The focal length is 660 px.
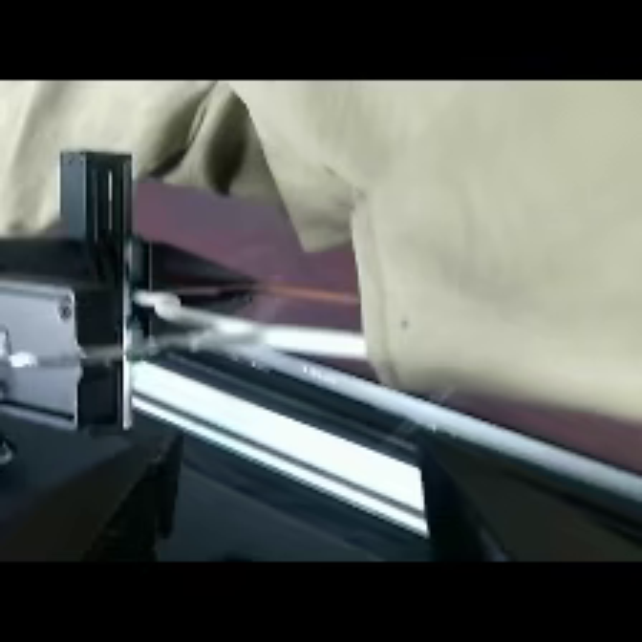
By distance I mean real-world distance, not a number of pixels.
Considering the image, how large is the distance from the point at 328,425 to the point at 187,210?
0.169 m

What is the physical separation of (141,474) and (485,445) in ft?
0.931

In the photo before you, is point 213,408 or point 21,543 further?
point 213,408

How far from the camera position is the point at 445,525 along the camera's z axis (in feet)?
0.471

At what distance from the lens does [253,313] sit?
0.430 m

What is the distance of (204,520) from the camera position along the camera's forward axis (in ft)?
1.639

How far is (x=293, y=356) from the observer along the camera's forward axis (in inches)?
16.64

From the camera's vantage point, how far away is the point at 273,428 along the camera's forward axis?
444 millimetres

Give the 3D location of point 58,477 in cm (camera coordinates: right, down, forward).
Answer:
(-17.7, 9.7, 52.8)

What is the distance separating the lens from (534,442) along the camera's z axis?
36.2 cm

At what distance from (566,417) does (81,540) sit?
304 millimetres

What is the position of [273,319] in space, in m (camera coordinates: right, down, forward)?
(-0.003, -0.024, 0.424)

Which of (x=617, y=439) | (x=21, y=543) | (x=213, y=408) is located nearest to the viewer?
(x=21, y=543)

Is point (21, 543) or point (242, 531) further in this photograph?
point (242, 531)

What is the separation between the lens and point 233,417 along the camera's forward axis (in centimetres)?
45.9

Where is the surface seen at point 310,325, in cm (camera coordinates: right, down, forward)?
(2.0, -2.0, 41.1)

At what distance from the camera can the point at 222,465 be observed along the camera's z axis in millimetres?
476

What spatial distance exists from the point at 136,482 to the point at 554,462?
291 millimetres

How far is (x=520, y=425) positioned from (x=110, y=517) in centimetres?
29.3

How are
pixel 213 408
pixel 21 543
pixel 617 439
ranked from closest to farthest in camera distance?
pixel 21 543 < pixel 617 439 < pixel 213 408

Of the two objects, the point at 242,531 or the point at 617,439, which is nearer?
the point at 617,439

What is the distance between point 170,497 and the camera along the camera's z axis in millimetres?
158

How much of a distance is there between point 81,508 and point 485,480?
78 mm
